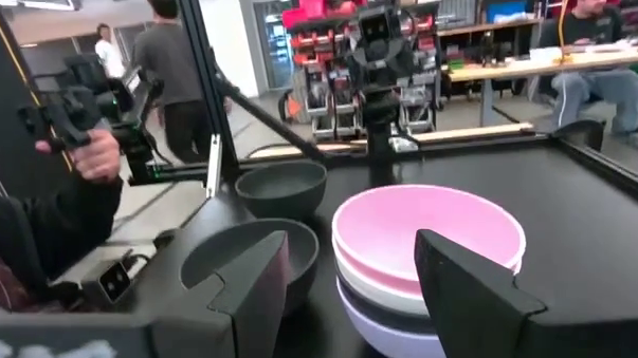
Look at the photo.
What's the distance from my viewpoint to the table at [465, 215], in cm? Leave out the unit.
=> 31.7
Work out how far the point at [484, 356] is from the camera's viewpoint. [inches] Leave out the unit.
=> 2.7
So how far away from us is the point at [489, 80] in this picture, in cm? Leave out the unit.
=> 235.8
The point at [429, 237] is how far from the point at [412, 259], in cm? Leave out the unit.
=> 25.8
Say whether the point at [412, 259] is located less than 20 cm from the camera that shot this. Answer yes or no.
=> no
